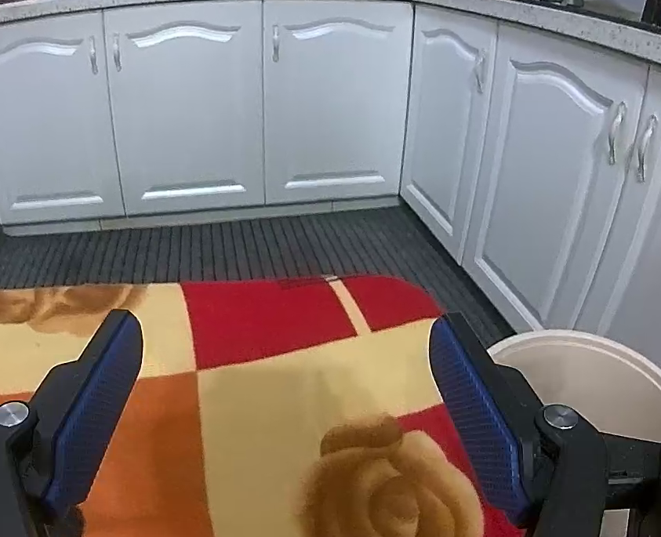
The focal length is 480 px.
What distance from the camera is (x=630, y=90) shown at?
63.2cm

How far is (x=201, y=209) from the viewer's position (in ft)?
4.889

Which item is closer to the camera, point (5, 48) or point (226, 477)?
point (226, 477)

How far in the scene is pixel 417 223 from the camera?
1587 mm

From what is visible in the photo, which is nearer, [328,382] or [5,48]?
[328,382]

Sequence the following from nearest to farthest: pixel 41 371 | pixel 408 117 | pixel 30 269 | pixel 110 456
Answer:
pixel 110 456 → pixel 41 371 → pixel 30 269 → pixel 408 117

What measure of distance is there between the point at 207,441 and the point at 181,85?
47.59 inches

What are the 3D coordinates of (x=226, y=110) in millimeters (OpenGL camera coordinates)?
(-304, 460, -1339)

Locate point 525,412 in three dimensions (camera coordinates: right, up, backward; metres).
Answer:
(0.038, -0.029, -0.085)

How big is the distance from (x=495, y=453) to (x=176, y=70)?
4.489 ft

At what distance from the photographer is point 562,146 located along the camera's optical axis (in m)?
0.830

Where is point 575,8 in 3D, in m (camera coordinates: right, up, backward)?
(0.488, 0.474, -0.741)

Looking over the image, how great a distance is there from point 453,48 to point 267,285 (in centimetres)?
99.6

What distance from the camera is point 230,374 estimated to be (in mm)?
336

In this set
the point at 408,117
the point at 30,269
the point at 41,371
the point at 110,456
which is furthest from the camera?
the point at 408,117

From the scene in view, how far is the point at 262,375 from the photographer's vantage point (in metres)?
0.338

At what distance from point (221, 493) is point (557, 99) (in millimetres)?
874

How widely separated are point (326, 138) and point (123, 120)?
2.057 feet

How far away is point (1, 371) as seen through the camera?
0.304 meters

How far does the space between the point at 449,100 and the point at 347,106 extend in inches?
13.71

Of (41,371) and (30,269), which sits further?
(30,269)

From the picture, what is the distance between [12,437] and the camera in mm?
66

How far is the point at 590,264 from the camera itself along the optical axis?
2.650 feet
